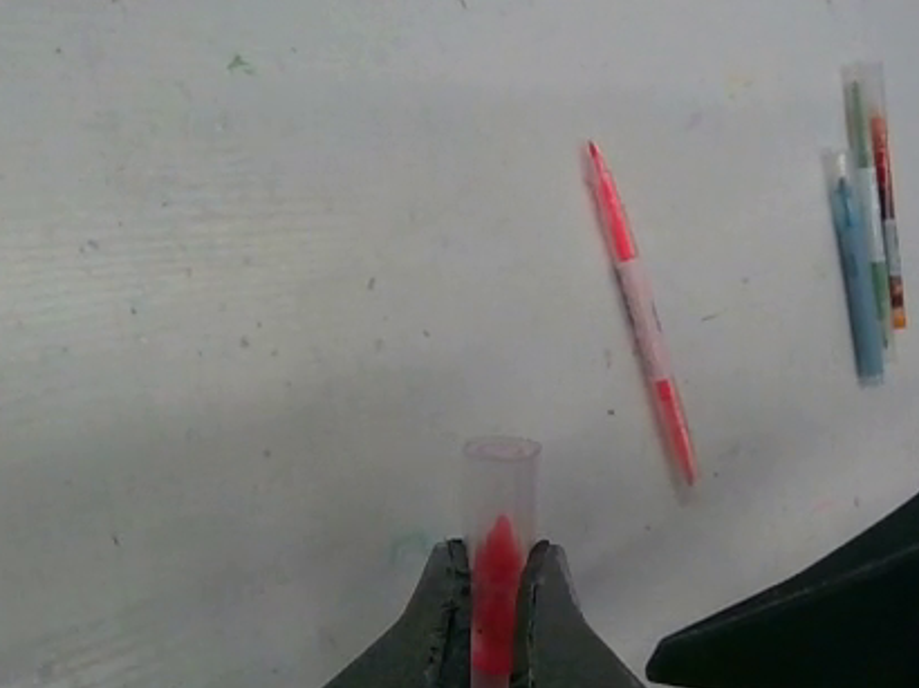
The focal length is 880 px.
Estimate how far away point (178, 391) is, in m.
0.226
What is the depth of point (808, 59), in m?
0.424
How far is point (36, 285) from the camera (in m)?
0.205
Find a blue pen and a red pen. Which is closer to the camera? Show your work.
Blue pen: pixel (850, 231), depth ≈ 43.4 cm
Red pen: pixel (637, 292), depth ≈ 33.1 cm
Depths: 33.1 < 43.4
Closer to the camera: red pen
